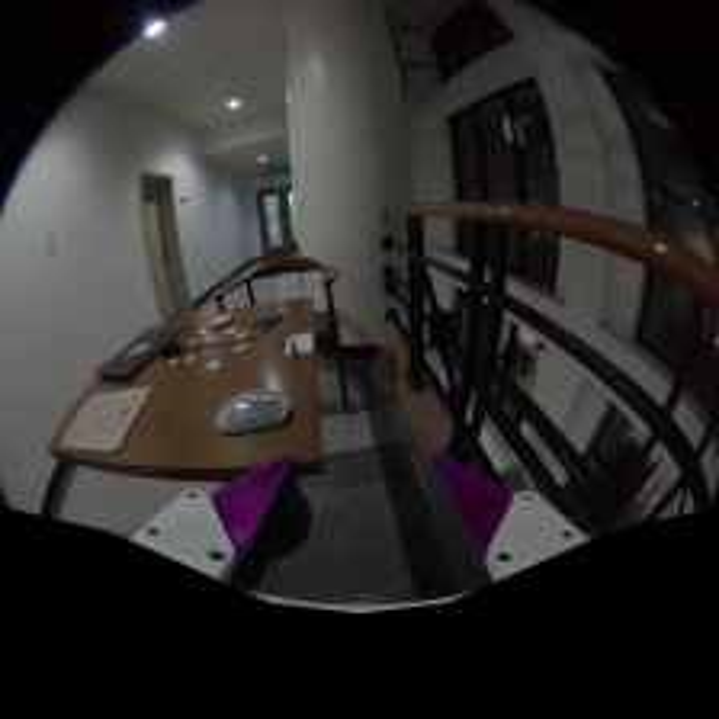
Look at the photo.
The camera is 11 inches above the tabletop.
